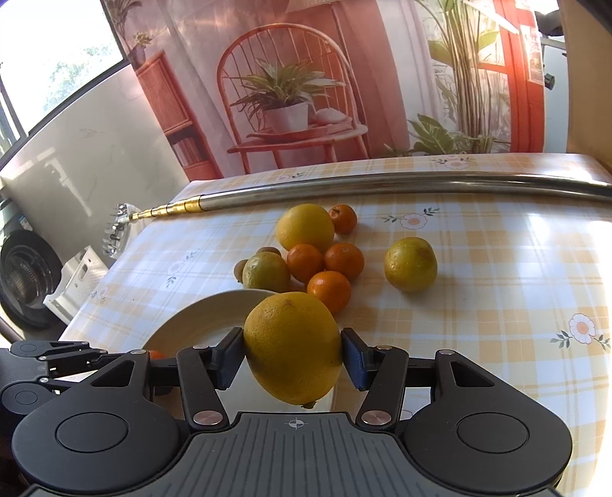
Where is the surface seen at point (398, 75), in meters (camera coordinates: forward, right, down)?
(0.547, 0.252, -0.469)

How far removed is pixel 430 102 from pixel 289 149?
1.448 ft

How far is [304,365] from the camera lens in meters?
0.113

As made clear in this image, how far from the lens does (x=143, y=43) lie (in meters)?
0.647

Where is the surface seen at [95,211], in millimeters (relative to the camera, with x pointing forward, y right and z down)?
(1149, -982, -281)

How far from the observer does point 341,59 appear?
568 mm

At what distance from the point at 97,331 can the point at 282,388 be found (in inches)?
13.81

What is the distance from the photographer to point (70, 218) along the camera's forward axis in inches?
43.49

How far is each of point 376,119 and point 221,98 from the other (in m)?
0.473

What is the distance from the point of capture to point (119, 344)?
0.298 meters

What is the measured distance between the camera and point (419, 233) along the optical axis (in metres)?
0.290

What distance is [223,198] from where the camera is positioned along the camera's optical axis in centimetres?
46.1

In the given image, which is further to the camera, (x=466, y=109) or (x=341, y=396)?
(x=466, y=109)

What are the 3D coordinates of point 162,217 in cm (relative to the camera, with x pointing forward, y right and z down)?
(54.5, -27.3, -10.4)

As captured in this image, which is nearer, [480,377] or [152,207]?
[480,377]

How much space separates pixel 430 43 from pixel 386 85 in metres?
0.168

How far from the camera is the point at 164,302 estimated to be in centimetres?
33.4

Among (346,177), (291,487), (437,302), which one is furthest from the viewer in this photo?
(346,177)

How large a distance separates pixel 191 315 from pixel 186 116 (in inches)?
33.90

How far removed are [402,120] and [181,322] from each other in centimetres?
69.5

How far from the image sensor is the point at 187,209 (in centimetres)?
50.4

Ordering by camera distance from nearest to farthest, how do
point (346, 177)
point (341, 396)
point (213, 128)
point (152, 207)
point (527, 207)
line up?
point (341, 396)
point (527, 207)
point (346, 177)
point (213, 128)
point (152, 207)

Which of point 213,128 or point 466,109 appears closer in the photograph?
point 466,109
